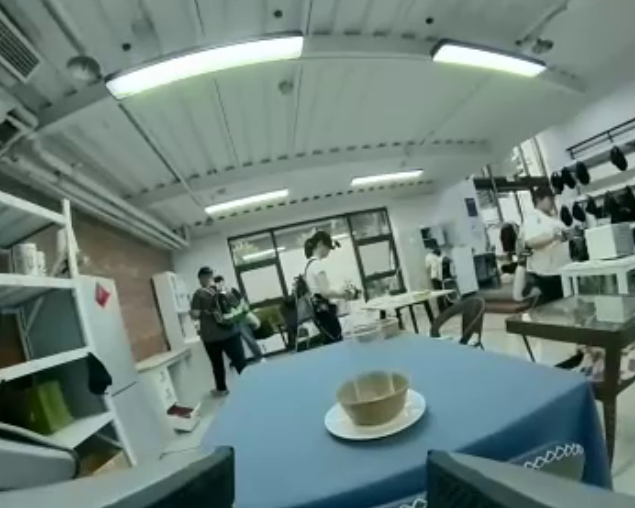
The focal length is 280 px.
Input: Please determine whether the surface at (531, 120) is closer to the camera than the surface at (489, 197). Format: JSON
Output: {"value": true}
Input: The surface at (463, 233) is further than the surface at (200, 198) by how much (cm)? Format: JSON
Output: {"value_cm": 90}
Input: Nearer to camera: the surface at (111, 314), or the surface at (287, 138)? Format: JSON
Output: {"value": "surface at (111, 314)"}
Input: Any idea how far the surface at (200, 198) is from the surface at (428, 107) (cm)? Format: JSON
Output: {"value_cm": 347}
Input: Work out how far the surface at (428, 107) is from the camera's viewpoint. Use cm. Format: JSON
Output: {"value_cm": 325}
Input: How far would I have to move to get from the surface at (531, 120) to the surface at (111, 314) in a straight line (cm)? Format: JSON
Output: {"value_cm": 563}
